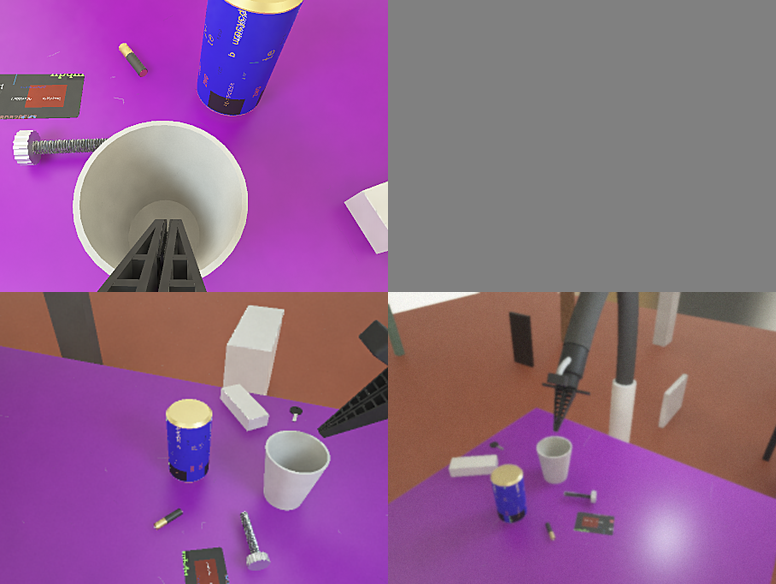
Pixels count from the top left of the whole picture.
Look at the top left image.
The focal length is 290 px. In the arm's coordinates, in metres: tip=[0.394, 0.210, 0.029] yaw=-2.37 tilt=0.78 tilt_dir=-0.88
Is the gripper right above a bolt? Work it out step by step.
Bolt: pixel (34, 147)
Spot straight below the gripper: (168, 271)
Error right in the picture ≈ -0.112 m
Error up in the picture ≈ 0.088 m
Picture right, in the arm's axes = (cos(yaw), sin(yaw)) = (cos(-2.37), sin(-2.37)) = (-0.717, -0.697)
Picture up, in the arm's axes = (-sin(yaw), cos(yaw)) = (0.697, -0.717)
Move = error right × picture right + error up × picture up = -0.112 × (-0.717, -0.697) + 0.088 × (0.697, -0.717) = (0.142, 0.015) m
New position = tip + move = (0.394, 0.210) + (0.142, 0.015) = (0.536, 0.225) m
Distance to move = √(0.142² + 0.015²) = 0.143 m
Lined up (within 0.02 m)? 0.143 ≥ 0.02, so no
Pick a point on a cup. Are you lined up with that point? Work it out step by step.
Cup: pixel (159, 188)
Spot straight below the gripper: (168, 271)
Error right in the picture ≈ -0.009 m
Error up in the picture ≈ 0.055 m
Picture right, in the arm's axes = (cos(yaw), sin(yaw)) = (cos(-2.37), sin(-2.37)) = (-0.717, -0.697)
Picture up, in the arm's axes = (-sin(yaw), cos(yaw)) = (0.697, -0.717)
Move = error right × picture right + error up × picture up = -0.009 × (-0.717, -0.697) + 0.055 × (0.697, -0.717) = (0.045, -0.033) m
New position = tip + move = (0.394, 0.210) + (0.045, -0.033) = (0.439, 0.177) m
Distance to move = √(0.045² + (-0.033)²) = 0.056 m
Lined up (within 0.02 m)? 0.056 ≥ 0.02, so no
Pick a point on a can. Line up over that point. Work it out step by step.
Can: pixel (244, 43)
Spot straight below the gripper: (168, 271)
Error right in the picture ≈ 0.046 m
Error up in the picture ≈ 0.139 m
Picture right, in the arm's axes = (cos(yaw), sin(yaw)) = (cos(-2.37), sin(-2.37)) = (-0.717, -0.697)
Picture up, in the arm's axes = (-sin(yaw), cos(yaw)) = (0.697, -0.717)
Move = error right × picture right + error up × picture up = 0.046 × (-0.717, -0.697) + 0.139 × (0.697, -0.717) = (0.064, -0.132) m
New position = tip + move = (0.394, 0.210) + (0.064, -0.132) = (0.458, 0.078) m
Distance to move = √(0.064² + (-0.132)²) = 0.147 m
Lined up to begin with (within 0.02 m)? 0.147 ≥ 0.02, so no
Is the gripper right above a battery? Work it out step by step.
Battery: pixel (133, 60)
Spot straight below the gripper: (168, 271)
Error right in the picture ≈ -0.046 m
Error up in the picture ≈ 0.198 m
Picture right, in the arm's axes = (cos(yaw), sin(yaw)) = (cos(-2.37), sin(-2.37)) = (-0.717, -0.697)
Picture up, in the arm's axes = (-sin(yaw), cos(yaw)) = (0.697, -0.717)
Move = error right × picture right + error up × picture up = -0.046 × (-0.717, -0.697) + 0.198 × (0.697, -0.717) = (0.171, -0.110) m
New position = tip + move = (0.394, 0.210) + (0.171, -0.110) = (0.565, 0.100) m
Distance to move = √(0.171² + (-0.110)²) = 0.203 m
Lined up (within 0.02 m)? 0.203 ≥ 0.02, so no
